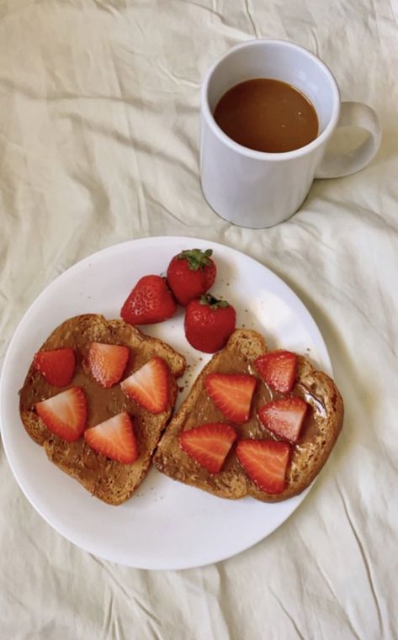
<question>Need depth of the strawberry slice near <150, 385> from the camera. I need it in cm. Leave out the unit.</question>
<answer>68.8</answer>
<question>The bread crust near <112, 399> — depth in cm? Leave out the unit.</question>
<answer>69.1</answer>
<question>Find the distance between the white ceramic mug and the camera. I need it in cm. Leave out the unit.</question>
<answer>67.2</answer>
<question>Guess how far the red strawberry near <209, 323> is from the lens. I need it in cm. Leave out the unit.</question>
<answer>69.0</answer>
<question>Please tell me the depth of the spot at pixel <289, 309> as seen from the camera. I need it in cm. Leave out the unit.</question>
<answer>71.0</answer>
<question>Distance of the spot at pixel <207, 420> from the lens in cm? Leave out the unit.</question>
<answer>68.6</answer>
